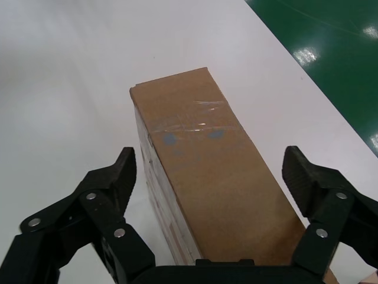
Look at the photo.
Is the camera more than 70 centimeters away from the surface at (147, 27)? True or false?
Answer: false
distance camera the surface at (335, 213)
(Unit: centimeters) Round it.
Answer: 9 centimeters
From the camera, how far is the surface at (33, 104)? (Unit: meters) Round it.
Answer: 0.42 meters
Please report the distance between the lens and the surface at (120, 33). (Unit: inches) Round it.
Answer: 19 inches
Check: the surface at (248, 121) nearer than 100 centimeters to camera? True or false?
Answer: true
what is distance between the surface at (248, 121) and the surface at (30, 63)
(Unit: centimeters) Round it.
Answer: 39 centimeters
